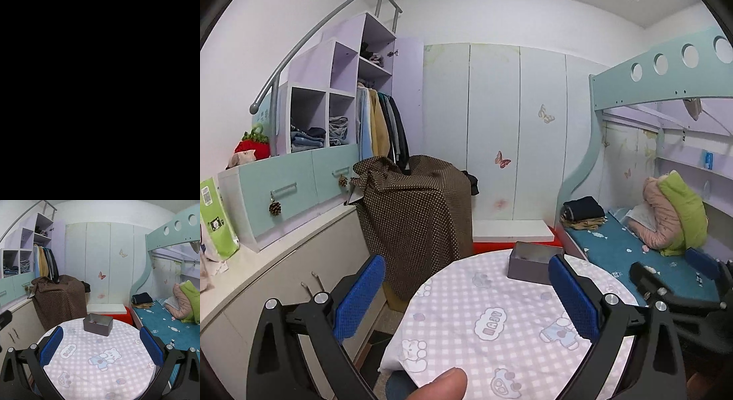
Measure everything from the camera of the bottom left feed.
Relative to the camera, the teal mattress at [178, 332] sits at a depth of 0.74 m.
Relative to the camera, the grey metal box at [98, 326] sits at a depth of 0.46 m.
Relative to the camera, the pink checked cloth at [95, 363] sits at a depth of 0.31 m.
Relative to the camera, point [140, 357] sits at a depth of 0.31 m.
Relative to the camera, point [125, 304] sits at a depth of 1.67 m.
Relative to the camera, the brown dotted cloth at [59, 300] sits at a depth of 0.85 m.
